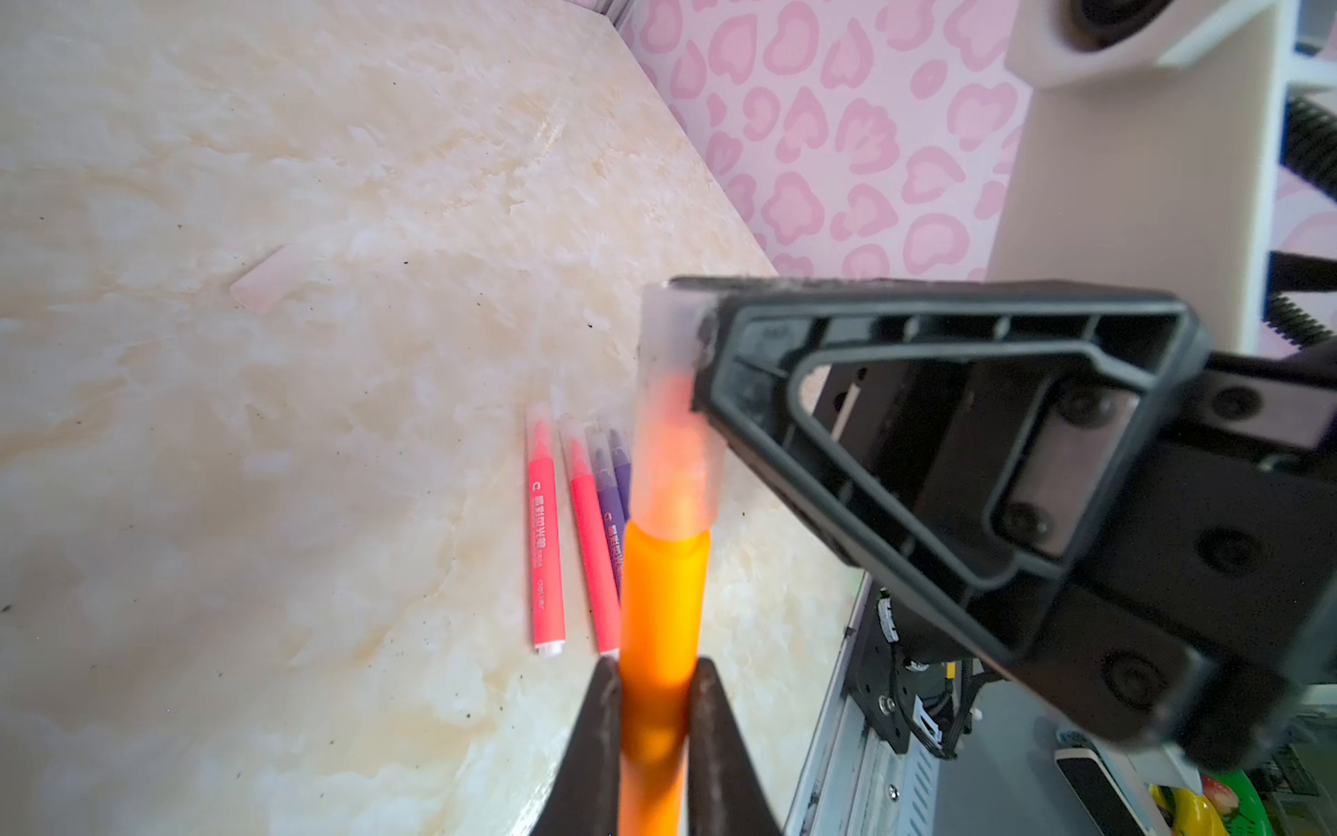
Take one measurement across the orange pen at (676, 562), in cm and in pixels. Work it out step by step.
True span ≈ 1.3 cm
Edge pixels: (625, 559), (707, 565)
Span in the image = √((707 - 625)² + (565 - 559)²) = 82 px
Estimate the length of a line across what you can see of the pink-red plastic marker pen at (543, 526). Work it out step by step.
True span ≈ 13.6 cm
Edge pixels: (537, 403), (550, 655)
Span in the image = √((550 - 537)² + (655 - 403)²) = 252 px
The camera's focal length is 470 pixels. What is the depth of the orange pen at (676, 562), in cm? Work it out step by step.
Distance = focal length × true span / span in the image = 470 × 1.3 / 82 = 7.5 cm
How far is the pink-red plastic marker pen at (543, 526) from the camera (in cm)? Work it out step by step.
Distance = focal length × true span / span in the image = 470 × 13.6 / 252 = 25.4 cm
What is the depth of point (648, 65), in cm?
70.0
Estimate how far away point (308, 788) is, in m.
0.170
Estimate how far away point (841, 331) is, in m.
0.070
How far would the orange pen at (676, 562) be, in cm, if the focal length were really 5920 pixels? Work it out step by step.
Distance = focal length × true span / span in the image = 5920 × 1.3 / 82 = 93.9 cm
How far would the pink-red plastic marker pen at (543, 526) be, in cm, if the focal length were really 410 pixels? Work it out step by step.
Distance = focal length × true span / span in the image = 410 × 13.6 / 252 = 22.1 cm
